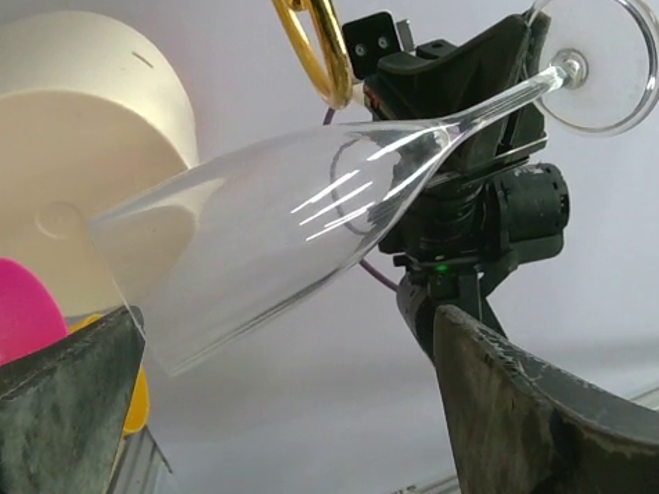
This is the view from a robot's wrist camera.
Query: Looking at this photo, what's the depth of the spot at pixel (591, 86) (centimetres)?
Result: about 25.2 cm
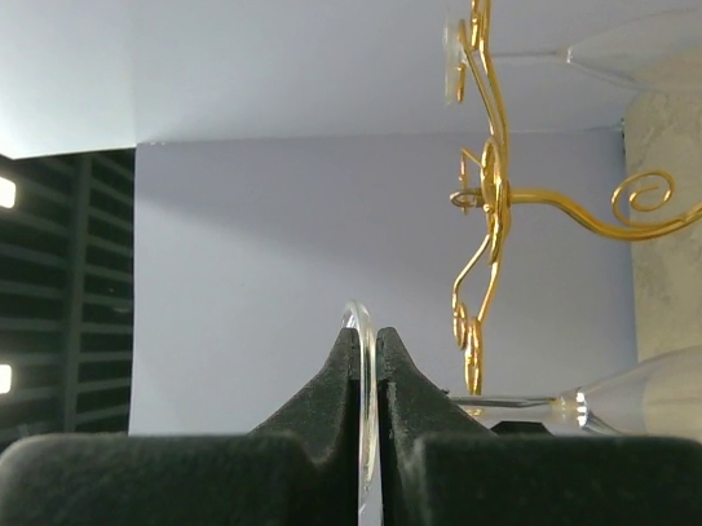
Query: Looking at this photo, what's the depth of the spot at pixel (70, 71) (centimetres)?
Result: about 77.4 cm
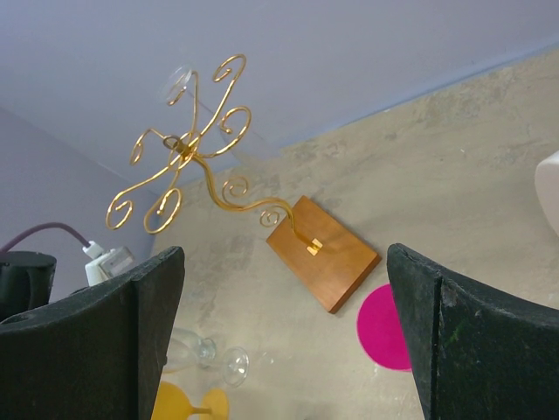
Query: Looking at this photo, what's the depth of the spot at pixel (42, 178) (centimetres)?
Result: about 84.2 cm
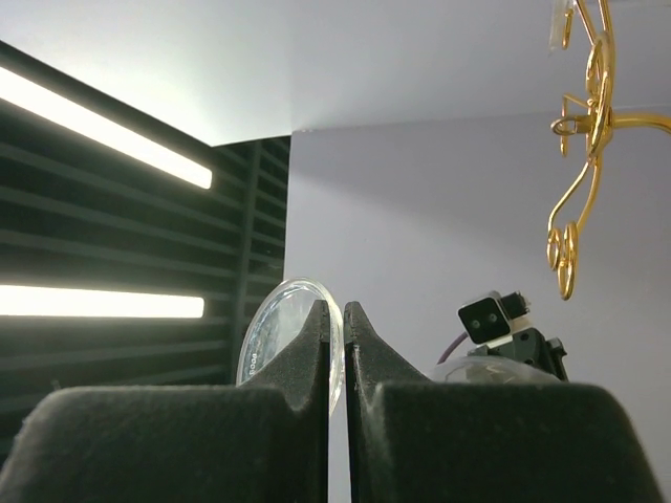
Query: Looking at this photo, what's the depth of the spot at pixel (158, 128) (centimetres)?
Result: about 214.3 cm
